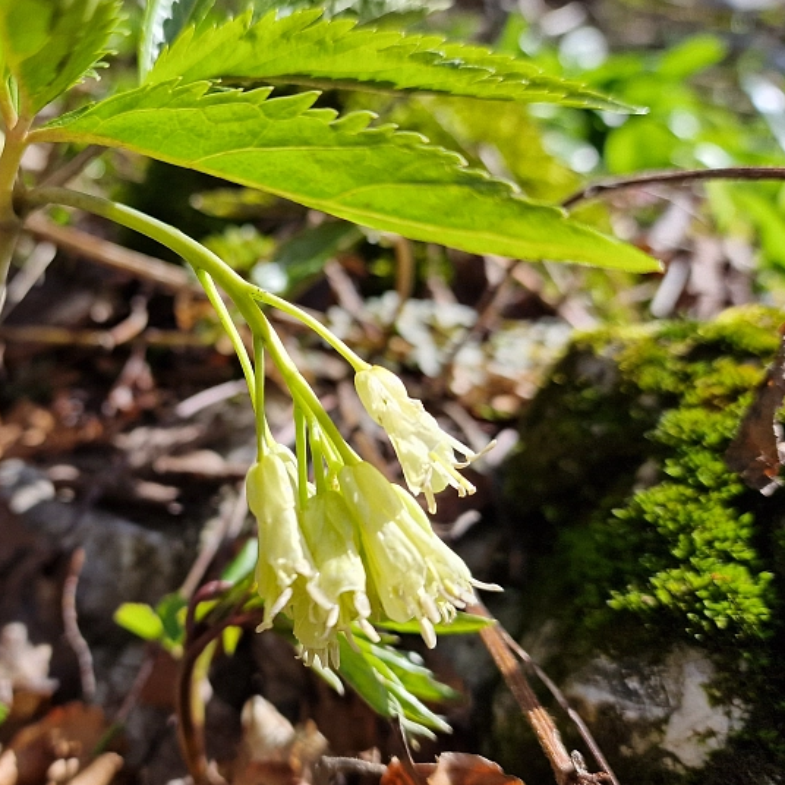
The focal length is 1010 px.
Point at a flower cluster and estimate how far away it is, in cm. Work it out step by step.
Location: (359, 532)
Edges: (309, 664), (403, 385)
Apparent size = √((403 - 309)² + (664 - 385)²) = 294 px
True size ≈ 3.4 cm
Distance from the camera = focal length · true size / apparent size = 1010 · 3.4 / 294 = 11.7 cm
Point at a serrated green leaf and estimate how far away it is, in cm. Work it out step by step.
Location: (337, 172)
Edges: (43, 128), (658, 264)
Apparent size = √((658 - 43)² + (264 - 128)²) = 630 px
True size ≈ 6.5 cm
Distance from the camera = focal length · true size / apparent size = 1010 · 6.5 / 630 = 10.4 cm
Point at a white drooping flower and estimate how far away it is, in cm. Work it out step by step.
Location: (277, 530)
Edges: (271, 626), (274, 444)
Apparent size = √((274 - 271)² + (626 - 444)²) = 182 px
True size ≈ 2.1 cm
Distance from the camera = focal length · true size / apparent size = 1010 · 2.1 / 182 = 11.7 cm
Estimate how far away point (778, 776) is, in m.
0.14
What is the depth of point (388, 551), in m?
0.12
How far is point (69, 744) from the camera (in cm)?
19.0
